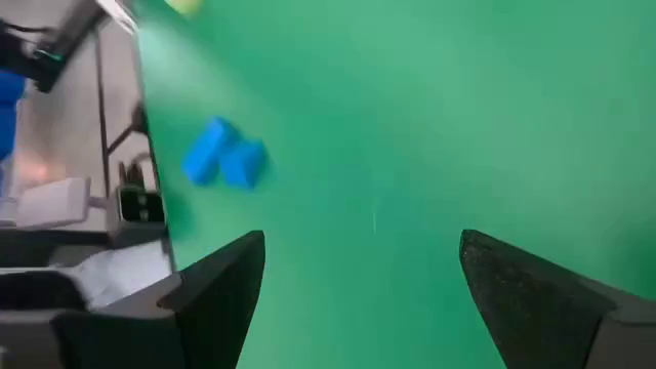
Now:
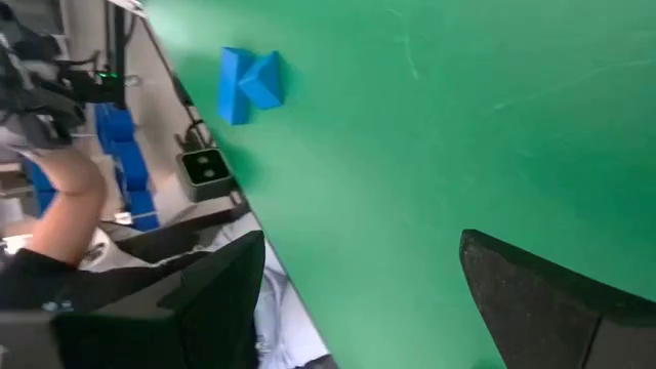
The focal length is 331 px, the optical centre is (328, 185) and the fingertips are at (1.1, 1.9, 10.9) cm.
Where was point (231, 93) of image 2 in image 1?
[203, 157]
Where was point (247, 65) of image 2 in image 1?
[231, 140]
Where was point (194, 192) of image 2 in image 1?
[121, 227]
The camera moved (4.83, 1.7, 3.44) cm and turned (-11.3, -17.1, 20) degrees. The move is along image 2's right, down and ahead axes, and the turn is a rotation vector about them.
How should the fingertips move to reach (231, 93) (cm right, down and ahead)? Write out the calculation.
Same point in image 1: (203, 157)
Lens distortion: small
Without the rotation = (203, 157) rotated by (11.3, 17.1, -20) degrees = (291, 121)
Shift in x = 291 - 231 = 60 px
Pixels from centre = 291 - 328 = -37 px
Depth = (focal length * move right - pixels from centre * move ahead) / shift = (331 * 4.83 - (-37) * 3.44) / 60 = (1598.73 - (-127.28)) / 60 = 1726.01 / 60 = 28.8 cm
Right of the camera = (x - centre x) * depth / focal length = (231 - 328) * 28.8 / 331 = -8.4 cm
Down from the camera = (y - centre y) * depth / focal length = (93 - 185) * 28.8 / 331 = -8.0 cm
From the fingertips = (right, down, depth) - fingertips = (-8.4, -8.0, 28.8) - (1.1, 1.9, 10.9) = (-9.5, -9.9, 17.9) cm
Between the fingers? no
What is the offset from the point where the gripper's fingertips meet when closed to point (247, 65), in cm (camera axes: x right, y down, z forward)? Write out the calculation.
Same point in image 1: (231, 140)
Lens distortion: small
Without the rotation = (231, 140) rotated by (11.3, 17.1, -20) degrees = (308, 95)
Shift in x = 308 - 247 = 61 px
Pixels from centre = 308 - 328 = -20 px
Depth = (focal length * move right - pixels from centre * move ahead) / shift = (331 * 4.83 - (-20) * 3.44) / 61 = (1598.73 - (-68.8)) / 61 = 1667.53 / 61 = 27.3 cm
Right of the camera: about -6.8 cm
Down from the camera: about -10.1 cm
From the fingertips = (right, down, depth) - fingertips = (-6.8, -10.1, 27.3) - (1.1, 1.9, 10.9) = (-7.9, -12.0, 16.4) cm
Between the fingers? no
